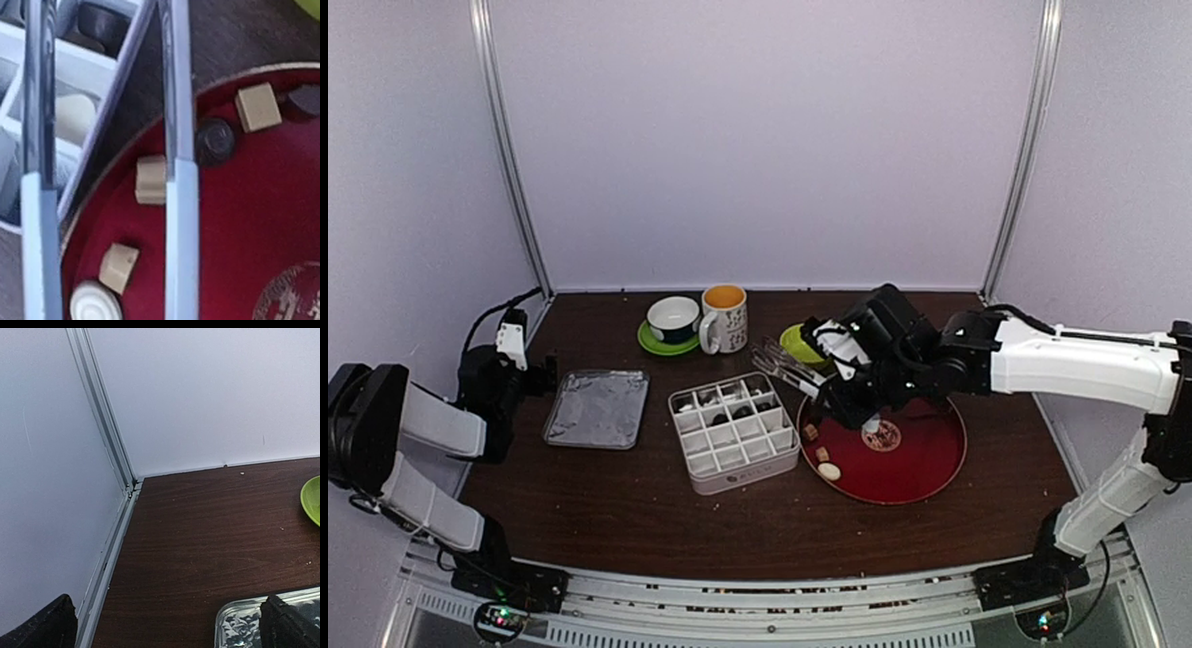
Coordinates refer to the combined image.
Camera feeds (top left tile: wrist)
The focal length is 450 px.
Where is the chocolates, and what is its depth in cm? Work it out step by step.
Position in the image: (151, 180)
Endpoints: (150, 156), (150, 204)
Span in pixels = 204 - 156 = 48 px
Real span: about 2.6 cm
Depth = focal length * real span / span in pixels = 450 * 2.6 / 48 = 24.4 cm
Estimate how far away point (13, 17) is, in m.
0.265
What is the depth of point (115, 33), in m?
0.251
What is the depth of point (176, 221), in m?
0.077
